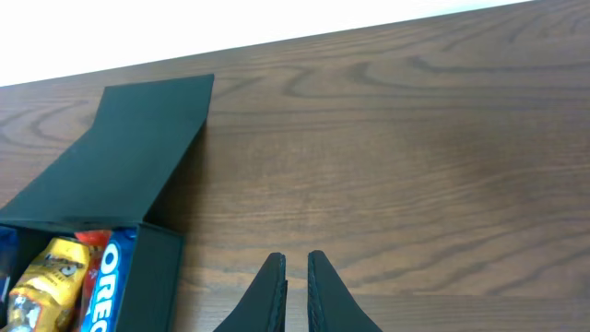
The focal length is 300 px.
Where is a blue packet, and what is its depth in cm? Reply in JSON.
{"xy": [101, 314], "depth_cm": 27.3}
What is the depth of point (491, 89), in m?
0.35
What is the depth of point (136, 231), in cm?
29.0
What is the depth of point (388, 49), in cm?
40.2
